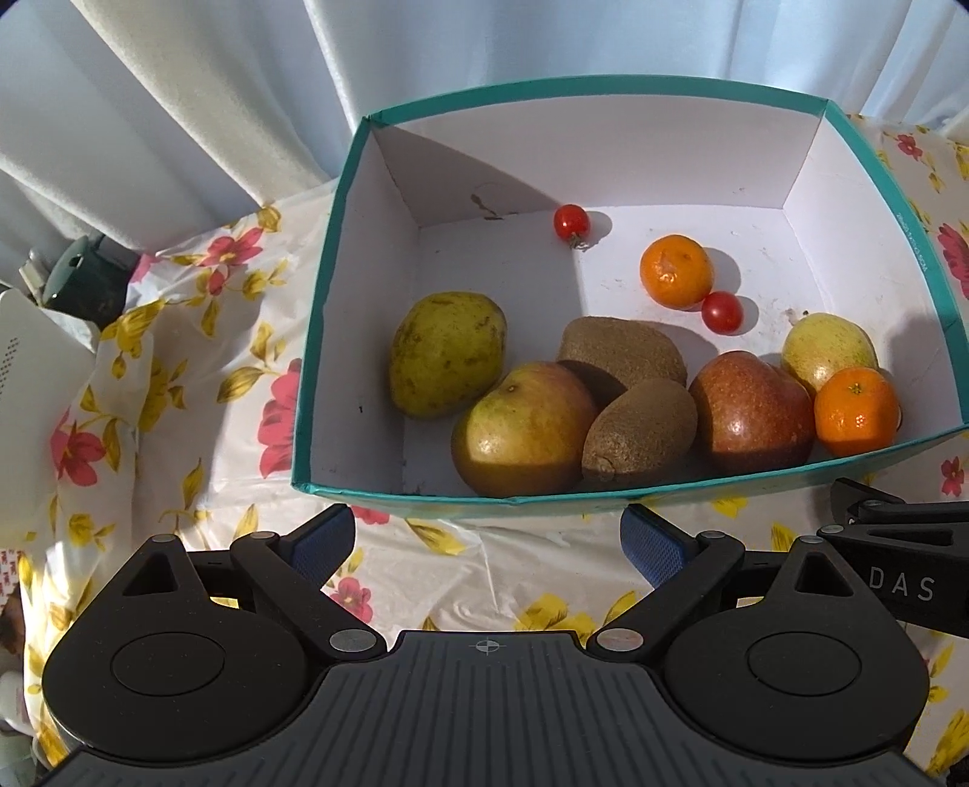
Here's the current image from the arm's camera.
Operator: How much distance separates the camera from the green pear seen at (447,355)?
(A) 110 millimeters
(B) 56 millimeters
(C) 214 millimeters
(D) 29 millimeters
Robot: (C)
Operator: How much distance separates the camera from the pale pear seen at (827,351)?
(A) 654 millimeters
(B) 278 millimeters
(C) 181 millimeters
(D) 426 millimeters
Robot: (C)
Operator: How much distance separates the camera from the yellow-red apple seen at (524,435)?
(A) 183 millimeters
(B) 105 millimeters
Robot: (A)
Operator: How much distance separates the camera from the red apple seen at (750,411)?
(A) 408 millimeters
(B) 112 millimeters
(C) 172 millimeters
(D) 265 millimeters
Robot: (C)
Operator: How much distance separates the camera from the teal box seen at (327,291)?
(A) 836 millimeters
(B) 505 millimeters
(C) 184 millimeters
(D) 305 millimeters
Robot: (C)
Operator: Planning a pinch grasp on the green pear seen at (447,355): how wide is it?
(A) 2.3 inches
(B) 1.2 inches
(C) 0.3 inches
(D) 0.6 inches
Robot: (A)
